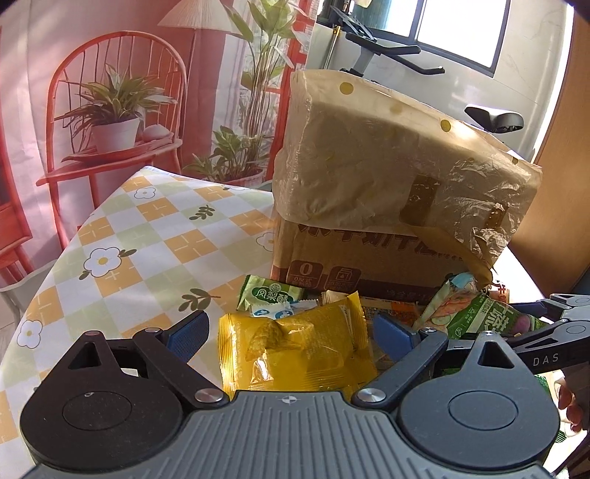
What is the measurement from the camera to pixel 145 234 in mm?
344

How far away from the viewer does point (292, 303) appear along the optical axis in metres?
0.279

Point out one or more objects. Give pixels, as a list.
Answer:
- sunlit window [460, 29]

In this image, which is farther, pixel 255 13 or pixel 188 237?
pixel 255 13

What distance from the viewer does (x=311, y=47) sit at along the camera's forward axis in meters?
1.197

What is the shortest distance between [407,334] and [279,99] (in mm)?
1011

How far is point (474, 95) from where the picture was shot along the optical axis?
88.2 centimetres

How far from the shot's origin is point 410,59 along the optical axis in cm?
100.7

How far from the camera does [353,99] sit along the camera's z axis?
183mm

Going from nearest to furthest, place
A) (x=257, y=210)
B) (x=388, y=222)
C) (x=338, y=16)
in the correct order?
(x=388, y=222)
(x=257, y=210)
(x=338, y=16)

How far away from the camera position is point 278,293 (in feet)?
0.959

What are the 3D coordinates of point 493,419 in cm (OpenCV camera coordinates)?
(4.7, 3.9, 4.1)

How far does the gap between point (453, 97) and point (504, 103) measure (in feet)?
0.839

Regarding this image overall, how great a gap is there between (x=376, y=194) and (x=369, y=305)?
122mm

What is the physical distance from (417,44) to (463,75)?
1.135 feet

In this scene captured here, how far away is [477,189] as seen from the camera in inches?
8.73

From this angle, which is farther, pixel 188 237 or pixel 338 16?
pixel 338 16

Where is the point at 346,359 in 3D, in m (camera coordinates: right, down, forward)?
(0.040, 0.079, 0.183)
